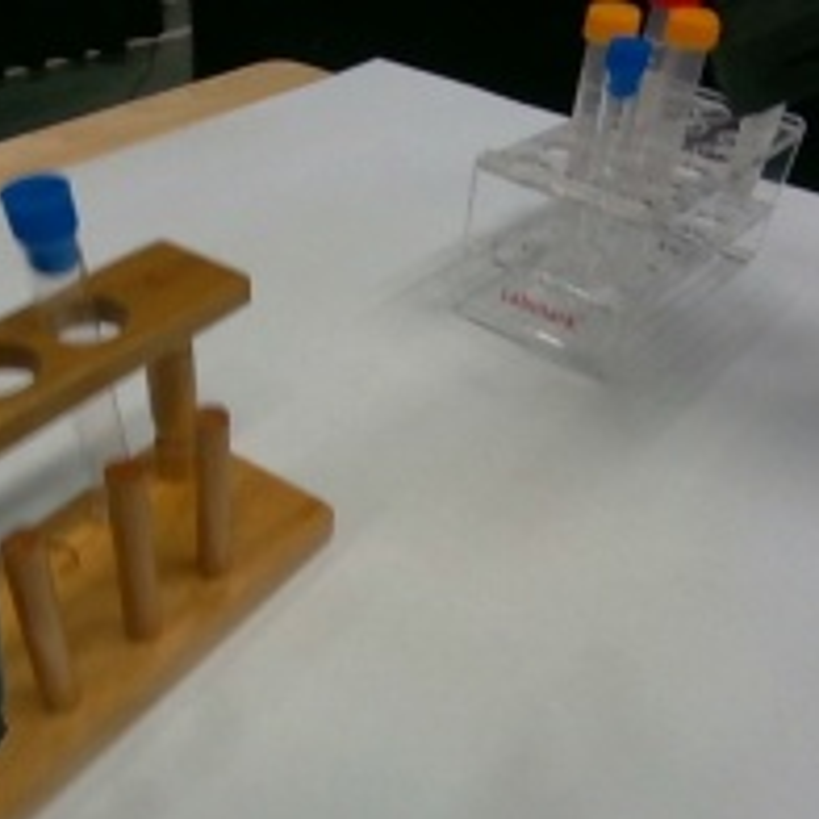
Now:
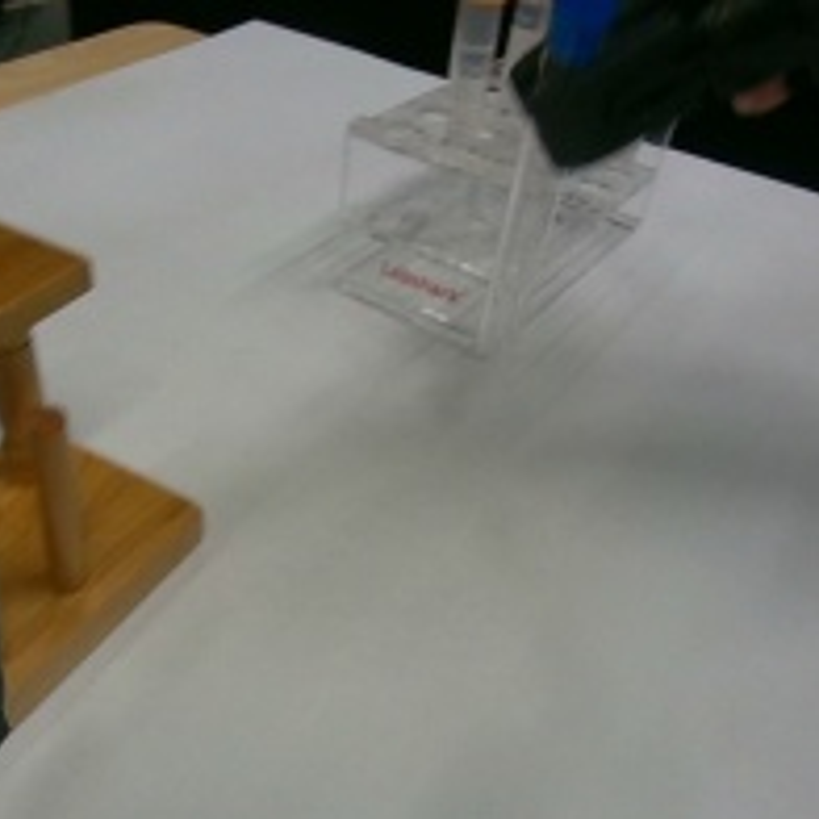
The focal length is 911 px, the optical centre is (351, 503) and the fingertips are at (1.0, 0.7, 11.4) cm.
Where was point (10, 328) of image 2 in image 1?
[180, 335]
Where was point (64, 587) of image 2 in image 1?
[211, 573]
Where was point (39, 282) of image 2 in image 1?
[205, 294]
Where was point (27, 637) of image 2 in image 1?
[173, 618]
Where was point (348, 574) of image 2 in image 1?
[466, 575]
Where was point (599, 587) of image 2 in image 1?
[706, 597]
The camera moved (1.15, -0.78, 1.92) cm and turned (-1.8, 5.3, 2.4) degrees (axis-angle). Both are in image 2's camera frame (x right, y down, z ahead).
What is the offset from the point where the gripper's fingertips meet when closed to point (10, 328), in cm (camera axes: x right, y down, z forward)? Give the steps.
Match in image 1: (180, 335)
Lens distortion: small
With the camera's turn undone = (180, 335) rotated by (1.8, -5.3, -2.4) degrees = (82, 310)
Shift in x = 82 − 10 = 72 px
Pixels from centre = 82 − 351 = -269 px
Depth = (focal length × move right − pixels from centre × move ahead) / shift = (911 × 1.15 − (-269) × 1.92) / 72 = (1047.65 − (-516.48)) / 72 = 1564.13 / 72 = 21.7 cm
Right of the camera = (x − centre x) × depth / focal length = (10 − 351) × 21.7 / 911 = -8.1 cm
Down from the camera = (y − centre y) × depth / focal length = (328 − 503) × 21.7 / 911 = -4.2 cm
Offset = (right, down, depth) − fingertips = (-8.1, -4.2, 21.7) − (1.0, 0.7, 11.4) = (-9.1, -4.9, 10.3) cm
Is that point where the fingertips would close? no
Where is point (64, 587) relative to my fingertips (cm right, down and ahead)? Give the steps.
Match in image 1: (211, 573)
Lens distortion: small
With the camera's turn undone = (211, 573) rotated by (1.8, -5.3, -2.4) degrees = (126, 553)
Shift in x = 126 − 64 = 62 px
Pixels from centre = 126 − 351 = -225 px
Depth = (focal length × move right − pixels from centre × move ahead) / shift = (911 × 1.15 − (-225) × 1.92) / 62 = (1047.65 − (-432)) / 62 = 1479.65 / 62 = 23.9 cm
Right of the camera = (x − centre x) × depth / focal length = (64 − 351) × 23.9 / 911 = -7.5 cm
Down from the camera = (y − centre y) × depth / focal length = (587 − 503) × 23.9 / 911 = 2.2 cm
Offset = (right, down, depth) − fingertips = (-7.5, 2.2, 23.9) − (1.0, 0.7, 11.4) = (-8.5, 1.5, 12.5) cm
Is that point where the fingertips would close? no
